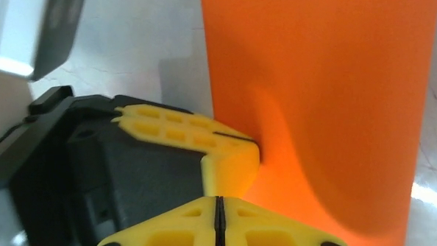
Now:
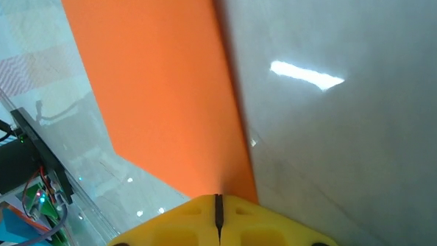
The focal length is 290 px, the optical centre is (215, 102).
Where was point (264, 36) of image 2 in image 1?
out of view
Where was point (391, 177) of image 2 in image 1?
out of view
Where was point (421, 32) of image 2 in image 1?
out of view
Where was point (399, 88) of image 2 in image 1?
out of view
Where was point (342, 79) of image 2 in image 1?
out of view
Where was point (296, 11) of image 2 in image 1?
out of view
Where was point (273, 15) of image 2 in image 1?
out of view
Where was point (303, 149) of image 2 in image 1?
out of view
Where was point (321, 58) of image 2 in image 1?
out of view
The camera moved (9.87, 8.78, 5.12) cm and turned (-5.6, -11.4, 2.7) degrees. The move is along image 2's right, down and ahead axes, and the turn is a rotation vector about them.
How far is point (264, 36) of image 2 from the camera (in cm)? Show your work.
Same point in image 1: out of view, so can't triangulate
Estimated depth ≈ 5.6 cm
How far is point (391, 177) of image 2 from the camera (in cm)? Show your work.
Same point in image 1: out of view, so can't triangulate
Estimated depth ≈ 4.9 cm
